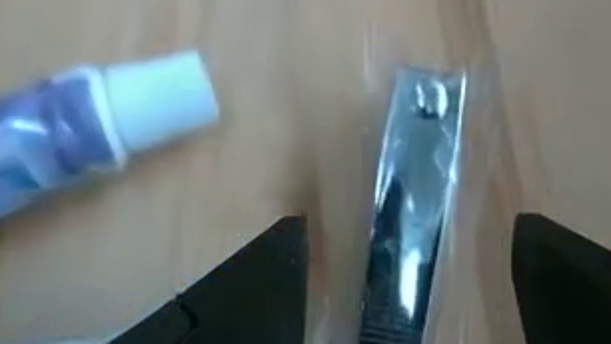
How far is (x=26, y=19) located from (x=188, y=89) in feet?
0.16

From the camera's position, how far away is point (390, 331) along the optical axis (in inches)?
4.82

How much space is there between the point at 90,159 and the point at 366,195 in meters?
0.06

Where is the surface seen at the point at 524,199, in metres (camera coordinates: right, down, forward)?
(0.047, 0.006, 0.138)

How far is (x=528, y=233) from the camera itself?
97 millimetres

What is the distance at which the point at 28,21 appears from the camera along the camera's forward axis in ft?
0.48

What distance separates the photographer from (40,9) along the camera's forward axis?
0.488 feet

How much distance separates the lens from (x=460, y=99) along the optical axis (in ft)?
0.44

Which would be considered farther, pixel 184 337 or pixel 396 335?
pixel 396 335

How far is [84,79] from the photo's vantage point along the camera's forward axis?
0.12 m

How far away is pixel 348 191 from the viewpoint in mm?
138

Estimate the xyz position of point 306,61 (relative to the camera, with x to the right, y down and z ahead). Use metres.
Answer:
(0.000, -0.025, 0.146)

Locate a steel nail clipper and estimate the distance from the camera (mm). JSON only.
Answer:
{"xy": [396, 275], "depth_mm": 124}

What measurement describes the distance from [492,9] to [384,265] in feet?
0.22

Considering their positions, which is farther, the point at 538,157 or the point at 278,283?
the point at 538,157

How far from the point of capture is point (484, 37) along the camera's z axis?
148 millimetres

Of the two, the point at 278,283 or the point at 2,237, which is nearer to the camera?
the point at 278,283

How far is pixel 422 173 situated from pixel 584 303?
5.4cm
